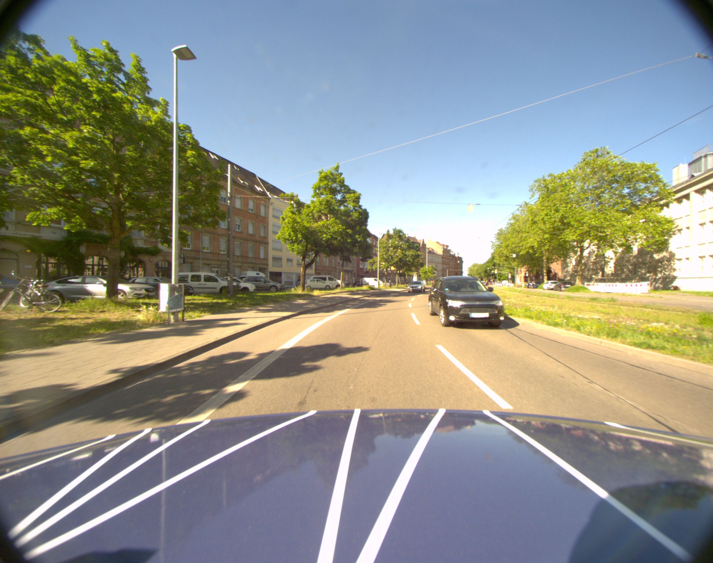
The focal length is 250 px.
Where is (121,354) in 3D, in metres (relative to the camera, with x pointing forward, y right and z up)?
(5.30, -5.00, -1.48)

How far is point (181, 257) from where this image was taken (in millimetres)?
28143

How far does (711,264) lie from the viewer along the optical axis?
25.7 metres

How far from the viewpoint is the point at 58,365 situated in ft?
14.8

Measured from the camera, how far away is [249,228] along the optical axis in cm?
3733

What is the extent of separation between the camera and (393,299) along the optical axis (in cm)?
2187

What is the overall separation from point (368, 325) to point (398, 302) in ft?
32.2

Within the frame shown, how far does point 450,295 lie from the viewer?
346 inches

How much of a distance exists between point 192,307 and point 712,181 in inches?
1849

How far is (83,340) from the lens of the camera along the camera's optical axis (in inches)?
237

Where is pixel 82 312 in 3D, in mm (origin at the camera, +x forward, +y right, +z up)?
(9878, -10874, -1114)

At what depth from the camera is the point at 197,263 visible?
29953 mm

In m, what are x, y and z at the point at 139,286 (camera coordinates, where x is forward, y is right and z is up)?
(14.46, -12.61, -0.10)

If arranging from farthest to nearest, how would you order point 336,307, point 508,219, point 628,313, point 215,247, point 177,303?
point 508,219, point 215,247, point 336,307, point 628,313, point 177,303

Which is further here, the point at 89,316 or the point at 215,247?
the point at 215,247

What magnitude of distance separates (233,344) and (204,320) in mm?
3602

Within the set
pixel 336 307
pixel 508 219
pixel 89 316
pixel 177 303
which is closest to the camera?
pixel 177 303

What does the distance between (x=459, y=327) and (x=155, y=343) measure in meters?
8.81

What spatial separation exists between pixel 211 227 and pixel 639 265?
178 feet

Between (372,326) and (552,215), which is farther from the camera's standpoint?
(552,215)

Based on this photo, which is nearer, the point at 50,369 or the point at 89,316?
the point at 50,369

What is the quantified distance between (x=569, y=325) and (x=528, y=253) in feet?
180

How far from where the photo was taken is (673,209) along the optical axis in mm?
30332
